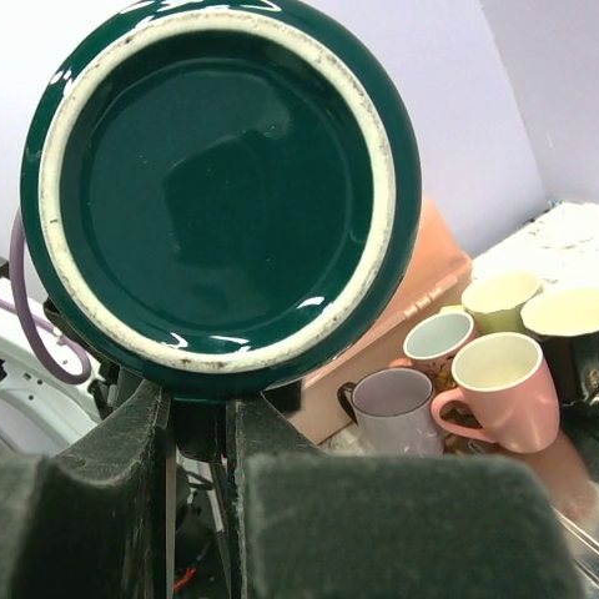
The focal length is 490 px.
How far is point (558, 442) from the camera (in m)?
0.48
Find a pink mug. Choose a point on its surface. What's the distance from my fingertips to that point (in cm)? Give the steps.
Where the fingertips would meet: at (210, 367), depth ≈ 14.9 cm
Pink mug: at (502, 374), depth ≈ 48.3 cm
Ahead = object depth - fingertip depth = 48.3 - 14.9 = 33.4 cm
Right of the fingertips ≈ 27.7 cm
Down from the fingertips ≈ 5.2 cm
Total distance = √(ahead² + right² + down²) = √(33.4² + 27.7² + 5.2²) = 43.7 cm
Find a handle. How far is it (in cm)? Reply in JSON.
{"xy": [452, 396], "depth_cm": 48.6}
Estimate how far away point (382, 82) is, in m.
0.09
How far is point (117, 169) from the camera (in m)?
0.10
